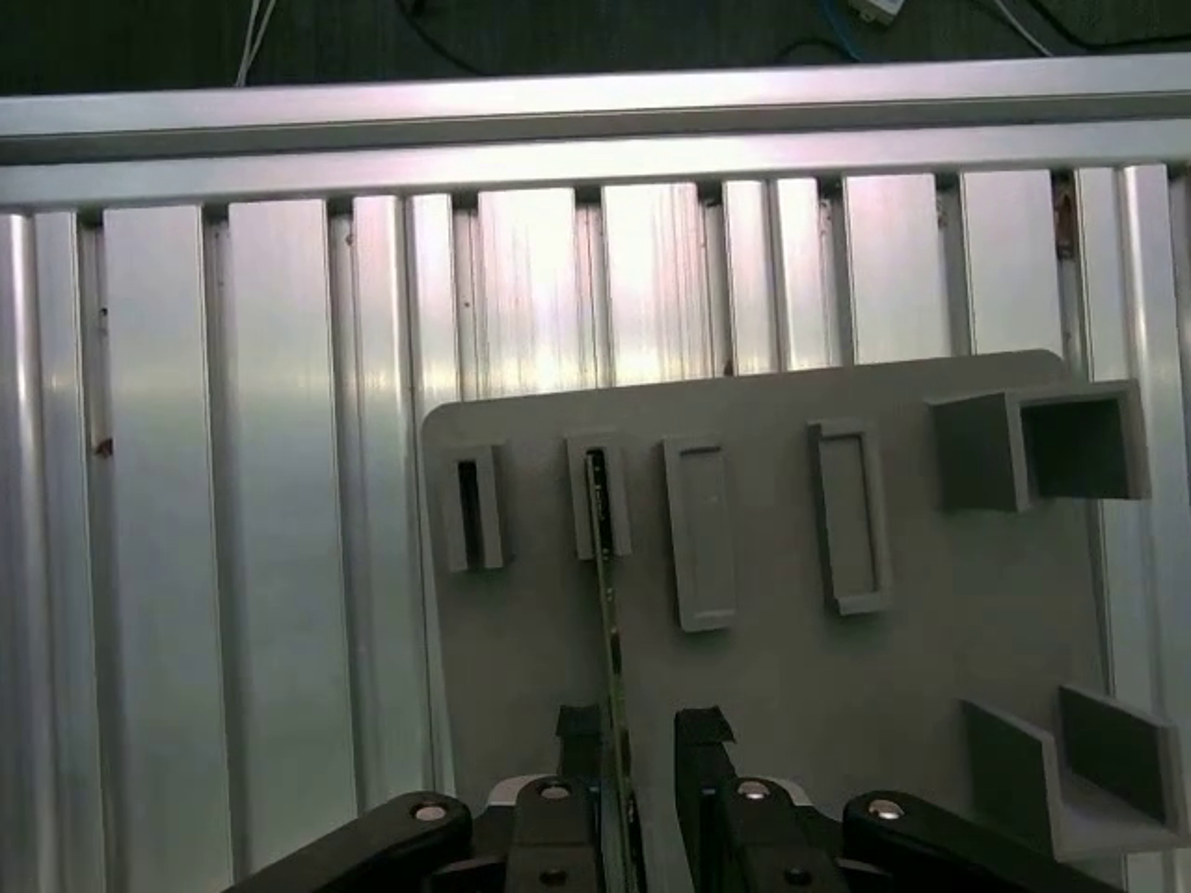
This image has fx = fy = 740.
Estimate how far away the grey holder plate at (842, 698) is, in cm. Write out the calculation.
Real span ≈ 20.7 cm
Edges: (443, 658), (1093, 596)
Apparent span = √((1093 - 443)² + (658 - 596)²) = 653 px
Distance from the camera = focal length · real span / apparent span = 740 · 20.7 / 653 = 23.5 cm
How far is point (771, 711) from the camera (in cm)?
22.8
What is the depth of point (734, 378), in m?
0.230
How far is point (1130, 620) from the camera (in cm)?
24.1
